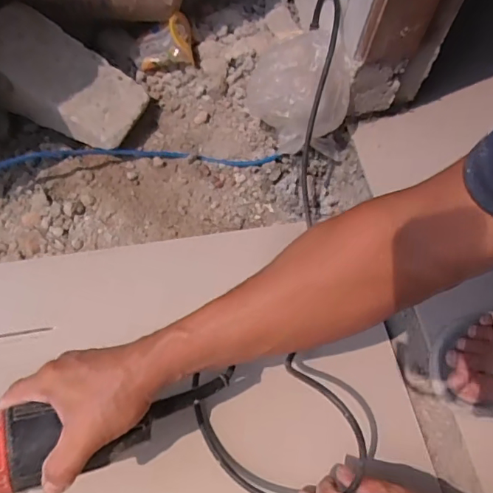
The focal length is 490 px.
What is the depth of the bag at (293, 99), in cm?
60.0
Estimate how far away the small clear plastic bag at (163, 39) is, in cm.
68.8
